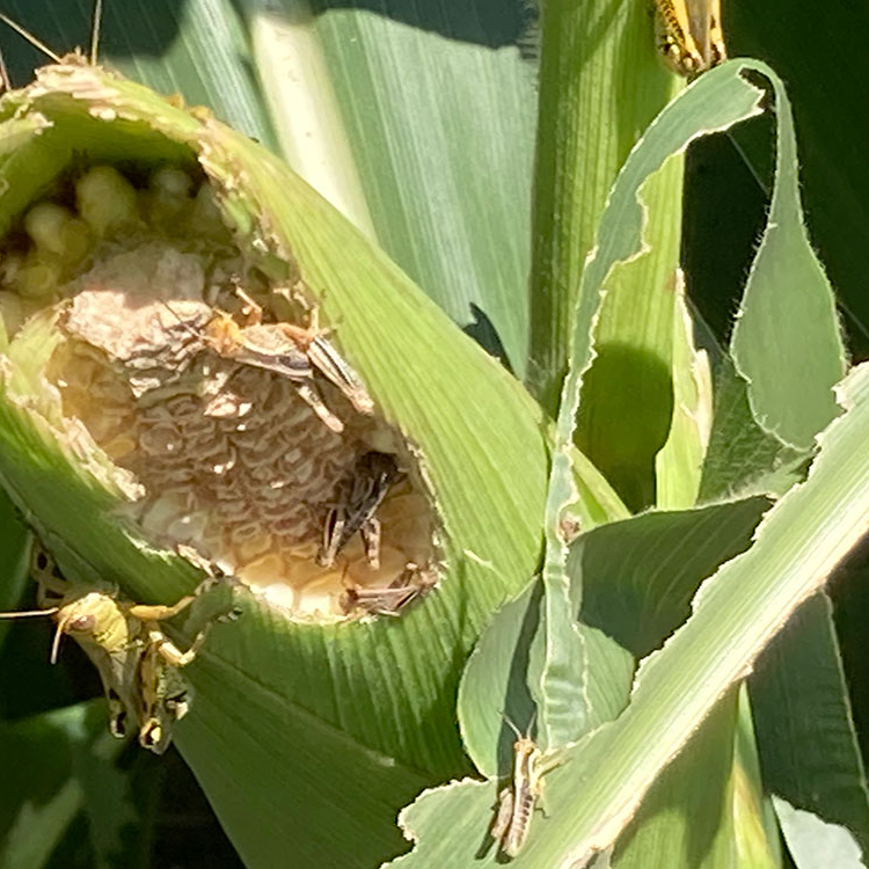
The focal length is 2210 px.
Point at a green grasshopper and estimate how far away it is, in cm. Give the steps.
Location: (519, 794)
Opposite edges: (506, 856), (532, 739)
Apparent size = sqrt((532 - 506)^2 + (856 - 739)^2) = 120 px
Real size ≈ 1.9 cm
Depth = focal length * real size / apparent size = 2210 * 1.9 / 120 = 35.0 cm
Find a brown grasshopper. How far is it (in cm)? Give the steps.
Location: (121, 648)
Opposite edges: (31, 563), (188, 708)
Apparent size = sqrt((188 - 31)^2 + (708 - 563)^2) = 214 px
Real size ≈ 3.8 cm
Depth = focal length * real size / apparent size = 2210 * 3.8 / 214 = 39.2 cm
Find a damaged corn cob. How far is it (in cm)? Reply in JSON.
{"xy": [231, 415], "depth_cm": 37.1}
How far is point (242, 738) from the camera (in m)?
0.418
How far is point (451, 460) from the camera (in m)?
0.386
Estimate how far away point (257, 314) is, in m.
0.370
